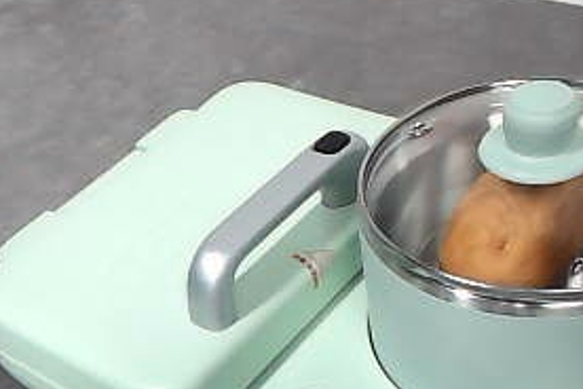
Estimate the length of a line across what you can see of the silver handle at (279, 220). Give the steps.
Real span: about 13.3 cm
Opposite edges: (188, 311), (364, 137)
Apparent span = sqrt((364 - 188)^2 + (311 - 137)^2) = 247 px
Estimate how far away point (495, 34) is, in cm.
78.7
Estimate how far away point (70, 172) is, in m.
0.75
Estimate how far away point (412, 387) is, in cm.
45.2
